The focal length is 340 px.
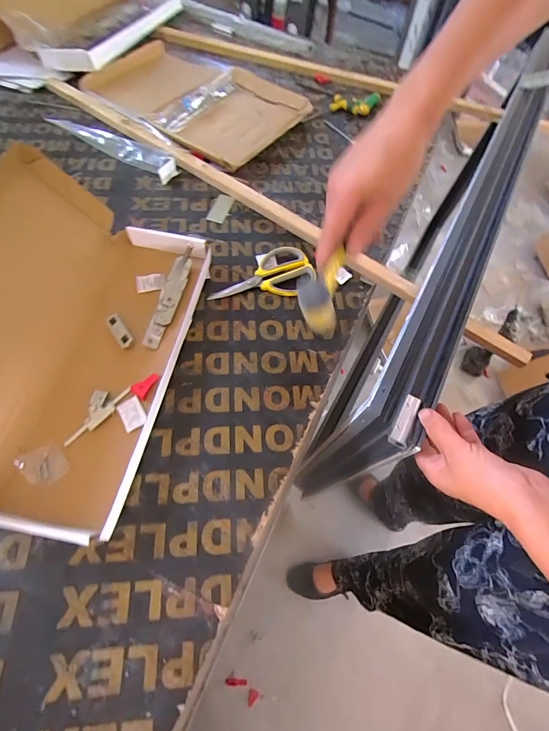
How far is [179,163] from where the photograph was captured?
639 mm

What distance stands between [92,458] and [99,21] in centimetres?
101.7

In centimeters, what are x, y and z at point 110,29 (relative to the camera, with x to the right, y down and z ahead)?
(-40.0, -82.0, 83.7)

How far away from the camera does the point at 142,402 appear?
0.424 meters

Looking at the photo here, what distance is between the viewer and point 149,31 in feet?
2.810

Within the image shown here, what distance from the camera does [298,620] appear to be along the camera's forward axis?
101.0 cm

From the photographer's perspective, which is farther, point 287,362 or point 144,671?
point 287,362

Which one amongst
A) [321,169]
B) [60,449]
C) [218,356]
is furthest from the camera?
[321,169]

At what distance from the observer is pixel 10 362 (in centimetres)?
45.0

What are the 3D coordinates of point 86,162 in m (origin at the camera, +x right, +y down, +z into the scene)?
(-0.354, -0.382, 0.645)

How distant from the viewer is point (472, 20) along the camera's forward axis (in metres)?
0.253

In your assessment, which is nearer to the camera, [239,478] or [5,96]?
[239,478]

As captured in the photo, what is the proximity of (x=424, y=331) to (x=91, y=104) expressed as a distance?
793mm

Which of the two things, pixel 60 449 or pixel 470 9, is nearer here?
pixel 470 9

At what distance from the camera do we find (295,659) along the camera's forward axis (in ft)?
3.207

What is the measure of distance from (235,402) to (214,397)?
28 mm

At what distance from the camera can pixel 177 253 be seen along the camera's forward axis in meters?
0.544

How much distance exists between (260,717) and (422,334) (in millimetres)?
1109

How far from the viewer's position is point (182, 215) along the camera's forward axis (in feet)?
1.951

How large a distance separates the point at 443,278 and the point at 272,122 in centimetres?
52.8

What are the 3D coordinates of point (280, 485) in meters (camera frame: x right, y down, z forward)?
(0.007, 0.141, 0.402)

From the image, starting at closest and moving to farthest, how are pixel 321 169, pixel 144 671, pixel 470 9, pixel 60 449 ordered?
pixel 470 9
pixel 144 671
pixel 60 449
pixel 321 169

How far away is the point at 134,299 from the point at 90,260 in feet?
0.251
